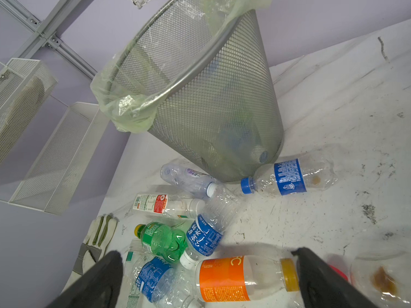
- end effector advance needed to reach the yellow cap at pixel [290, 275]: 99 mm.
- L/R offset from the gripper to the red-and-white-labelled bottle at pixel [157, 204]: Left 113 mm.
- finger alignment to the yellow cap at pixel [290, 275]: Right 123 mm, down 178 mm.
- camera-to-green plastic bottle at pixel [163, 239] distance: 391 mm.
